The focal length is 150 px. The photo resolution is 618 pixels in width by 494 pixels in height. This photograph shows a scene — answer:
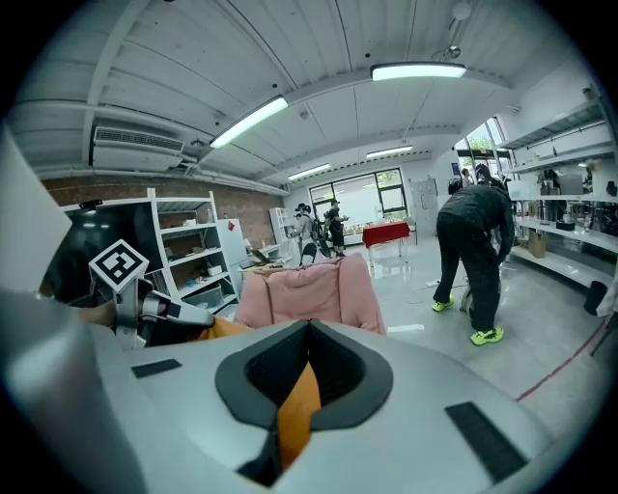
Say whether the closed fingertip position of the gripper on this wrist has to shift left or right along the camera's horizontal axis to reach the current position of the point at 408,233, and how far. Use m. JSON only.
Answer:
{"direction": "right", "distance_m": 1.852}

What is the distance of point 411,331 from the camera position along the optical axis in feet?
3.455

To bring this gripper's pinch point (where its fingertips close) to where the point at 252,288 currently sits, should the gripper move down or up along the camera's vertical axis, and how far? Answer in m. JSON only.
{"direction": "down", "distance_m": 0.146}

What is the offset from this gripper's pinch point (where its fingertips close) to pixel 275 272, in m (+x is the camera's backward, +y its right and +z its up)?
(-0.660, -0.176, -0.075)

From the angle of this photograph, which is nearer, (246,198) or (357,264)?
(357,264)

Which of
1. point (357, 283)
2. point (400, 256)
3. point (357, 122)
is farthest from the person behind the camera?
point (400, 256)

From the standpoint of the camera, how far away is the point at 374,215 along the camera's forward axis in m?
4.498

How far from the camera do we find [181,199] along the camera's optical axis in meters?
1.625

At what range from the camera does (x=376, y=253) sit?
370.3cm

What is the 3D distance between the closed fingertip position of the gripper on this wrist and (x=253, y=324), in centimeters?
62.7

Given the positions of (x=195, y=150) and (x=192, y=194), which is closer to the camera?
(x=195, y=150)

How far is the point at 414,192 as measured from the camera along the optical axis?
384.5 cm

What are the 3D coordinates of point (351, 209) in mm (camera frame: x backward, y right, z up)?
(-4694, 1370, 1301)

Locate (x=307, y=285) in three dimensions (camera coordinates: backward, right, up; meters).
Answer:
(-0.685, -0.011, -0.173)

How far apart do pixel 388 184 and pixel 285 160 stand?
10.589 ft

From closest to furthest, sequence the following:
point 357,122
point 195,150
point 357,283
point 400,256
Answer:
1. point 357,283
2. point 195,150
3. point 357,122
4. point 400,256

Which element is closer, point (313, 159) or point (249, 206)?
point (313, 159)

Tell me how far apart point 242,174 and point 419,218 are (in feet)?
17.841

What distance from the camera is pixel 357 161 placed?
4173 millimetres

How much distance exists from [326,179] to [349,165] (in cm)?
88.4

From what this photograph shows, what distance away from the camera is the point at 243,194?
366.0 centimetres

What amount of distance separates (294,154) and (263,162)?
2.671 feet

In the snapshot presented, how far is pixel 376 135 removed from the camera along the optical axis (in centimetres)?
266.8

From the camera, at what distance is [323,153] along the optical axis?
3138 mm

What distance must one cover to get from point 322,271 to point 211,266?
253.1cm

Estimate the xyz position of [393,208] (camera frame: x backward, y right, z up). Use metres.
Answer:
(-4.262, 2.693, 1.290)

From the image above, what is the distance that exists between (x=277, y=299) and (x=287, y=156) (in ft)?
11.949
